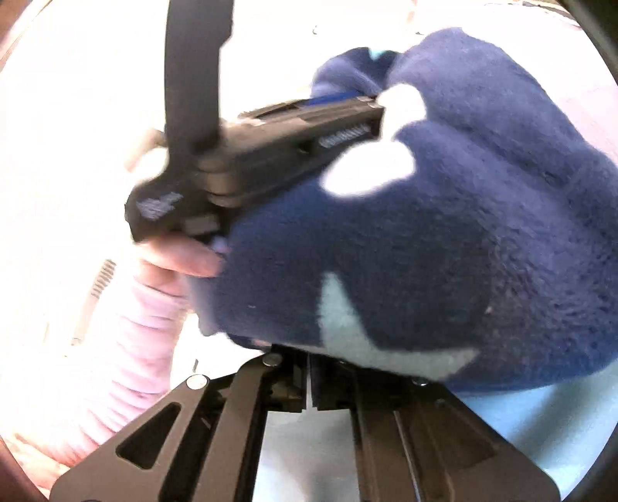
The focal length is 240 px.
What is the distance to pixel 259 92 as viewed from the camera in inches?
44.81

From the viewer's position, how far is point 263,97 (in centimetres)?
115.7
